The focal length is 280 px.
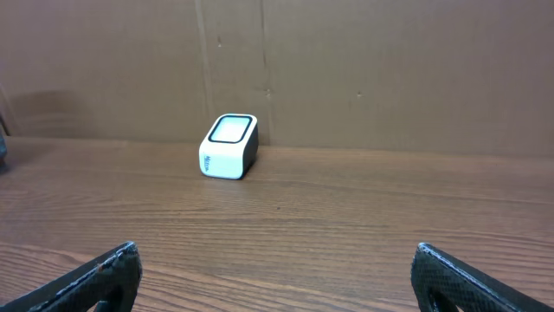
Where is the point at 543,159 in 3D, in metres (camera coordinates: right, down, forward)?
(0.507, 0.010, 0.526)

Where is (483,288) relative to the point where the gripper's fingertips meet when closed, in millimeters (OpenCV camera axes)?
(48, -4, -31)

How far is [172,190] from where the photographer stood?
50.2 centimetres

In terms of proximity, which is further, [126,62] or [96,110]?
[96,110]

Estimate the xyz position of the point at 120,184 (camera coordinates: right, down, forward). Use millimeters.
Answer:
(-293, 57, 533)

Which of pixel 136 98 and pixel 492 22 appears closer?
pixel 492 22

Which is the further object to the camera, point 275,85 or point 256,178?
point 275,85

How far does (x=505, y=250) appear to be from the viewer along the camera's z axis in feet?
1.094

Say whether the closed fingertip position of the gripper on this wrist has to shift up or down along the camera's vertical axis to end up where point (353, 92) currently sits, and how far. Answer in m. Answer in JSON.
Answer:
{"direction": "up", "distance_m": 0.161}

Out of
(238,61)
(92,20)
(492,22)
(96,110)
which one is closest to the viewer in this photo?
(492,22)

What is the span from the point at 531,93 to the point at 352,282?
1.606 ft

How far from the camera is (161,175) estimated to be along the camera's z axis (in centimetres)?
55.8

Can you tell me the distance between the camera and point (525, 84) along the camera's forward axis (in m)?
0.494

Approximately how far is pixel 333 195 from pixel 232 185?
178mm

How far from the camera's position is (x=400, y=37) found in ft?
1.687

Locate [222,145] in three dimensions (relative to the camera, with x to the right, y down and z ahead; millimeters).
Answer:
(-97, -17, 519)

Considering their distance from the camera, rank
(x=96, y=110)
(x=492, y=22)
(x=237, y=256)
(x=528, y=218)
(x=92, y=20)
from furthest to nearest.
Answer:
(x=96, y=110)
(x=92, y=20)
(x=492, y=22)
(x=528, y=218)
(x=237, y=256)

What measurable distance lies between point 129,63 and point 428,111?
676 mm

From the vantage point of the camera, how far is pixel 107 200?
18.94 inches

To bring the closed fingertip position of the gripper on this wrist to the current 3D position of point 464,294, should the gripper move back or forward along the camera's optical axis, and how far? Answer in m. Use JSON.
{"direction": "back", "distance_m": 0.025}

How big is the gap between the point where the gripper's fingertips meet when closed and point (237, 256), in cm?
27.3

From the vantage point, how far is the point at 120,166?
602 millimetres

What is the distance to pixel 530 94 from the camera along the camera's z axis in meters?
0.498

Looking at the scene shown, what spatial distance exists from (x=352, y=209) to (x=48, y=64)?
0.837m

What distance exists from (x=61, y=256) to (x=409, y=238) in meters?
0.452

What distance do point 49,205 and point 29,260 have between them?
0.144m

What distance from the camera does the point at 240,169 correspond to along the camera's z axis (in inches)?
20.07
